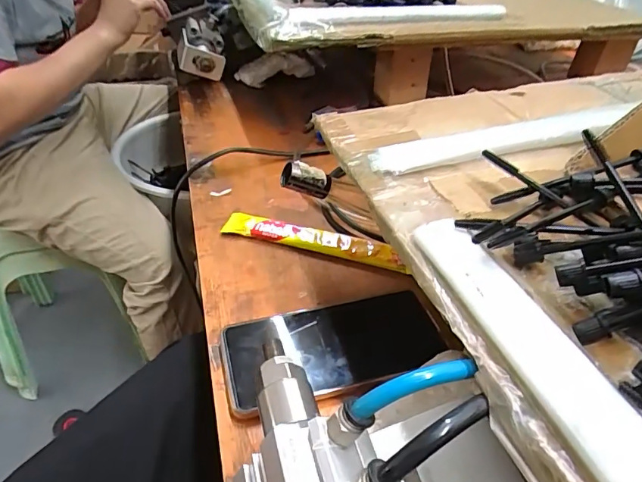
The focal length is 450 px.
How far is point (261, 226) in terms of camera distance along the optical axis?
44.3cm

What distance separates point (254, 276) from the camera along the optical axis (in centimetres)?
40.7

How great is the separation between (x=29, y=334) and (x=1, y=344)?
0.418 metres

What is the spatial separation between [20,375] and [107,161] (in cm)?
59.2

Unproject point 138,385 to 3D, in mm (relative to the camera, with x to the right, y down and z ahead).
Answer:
(-170, 135, 422)

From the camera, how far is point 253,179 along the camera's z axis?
53.8 cm

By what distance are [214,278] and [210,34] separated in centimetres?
45.2

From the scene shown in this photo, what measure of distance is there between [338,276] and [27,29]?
638mm

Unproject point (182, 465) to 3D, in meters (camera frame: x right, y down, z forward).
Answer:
(-0.127, 0.206, 0.413)

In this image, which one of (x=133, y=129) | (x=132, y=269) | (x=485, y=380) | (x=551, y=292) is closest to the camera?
(x=485, y=380)

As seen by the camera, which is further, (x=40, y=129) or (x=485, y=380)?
(x=40, y=129)

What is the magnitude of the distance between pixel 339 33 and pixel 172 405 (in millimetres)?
443

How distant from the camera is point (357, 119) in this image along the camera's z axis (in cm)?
36.8

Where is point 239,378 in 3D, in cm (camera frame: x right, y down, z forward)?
(-5.6, 9.5, 31.1)

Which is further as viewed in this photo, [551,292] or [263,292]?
[263,292]

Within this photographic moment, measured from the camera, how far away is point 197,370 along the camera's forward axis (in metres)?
0.436

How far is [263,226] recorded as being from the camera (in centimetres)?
44.3

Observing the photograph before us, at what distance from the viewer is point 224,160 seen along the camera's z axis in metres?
0.542

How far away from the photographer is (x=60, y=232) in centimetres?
76.1

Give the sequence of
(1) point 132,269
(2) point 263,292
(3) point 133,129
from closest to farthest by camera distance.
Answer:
1. (2) point 263,292
2. (1) point 132,269
3. (3) point 133,129

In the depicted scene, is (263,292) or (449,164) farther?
(263,292)

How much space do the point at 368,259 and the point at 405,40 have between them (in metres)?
0.318

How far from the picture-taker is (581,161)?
0.891 ft
